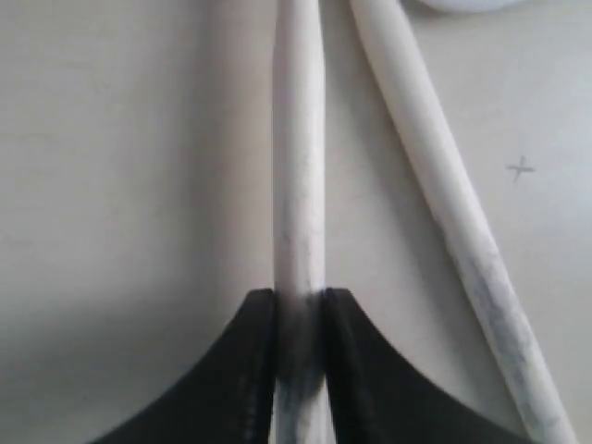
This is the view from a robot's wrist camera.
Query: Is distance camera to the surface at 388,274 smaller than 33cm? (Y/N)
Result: Y.
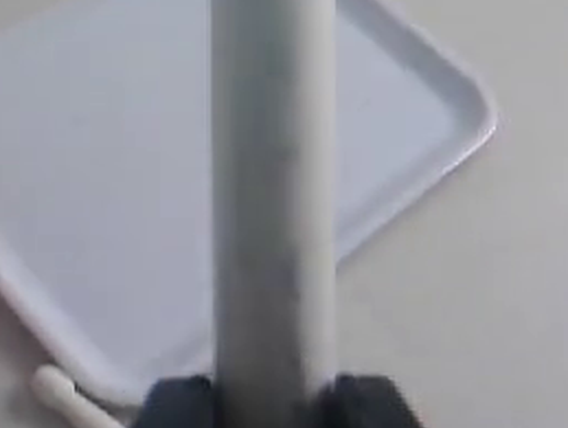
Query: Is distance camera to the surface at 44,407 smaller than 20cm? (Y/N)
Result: N.
